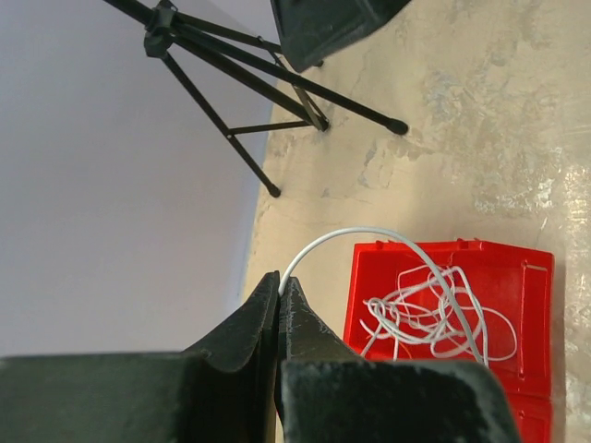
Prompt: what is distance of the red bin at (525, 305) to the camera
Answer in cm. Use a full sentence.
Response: Seen from the camera, the red bin at (525, 305) lies at a depth of 30 cm.

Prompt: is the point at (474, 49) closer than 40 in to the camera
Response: yep

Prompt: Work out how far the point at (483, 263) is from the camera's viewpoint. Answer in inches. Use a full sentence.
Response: The distance from the camera to the point at (483, 263) is 14 in.

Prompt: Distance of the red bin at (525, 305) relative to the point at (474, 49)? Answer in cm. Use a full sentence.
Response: The real-world distance between the point at (474, 49) and the red bin at (525, 305) is approximately 32 cm.

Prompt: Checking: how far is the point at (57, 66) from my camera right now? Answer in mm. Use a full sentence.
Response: The distance from the camera to the point at (57, 66) is 511 mm.

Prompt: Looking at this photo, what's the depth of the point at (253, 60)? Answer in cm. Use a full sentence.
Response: The estimated depth of the point at (253, 60) from the camera is 41 cm.

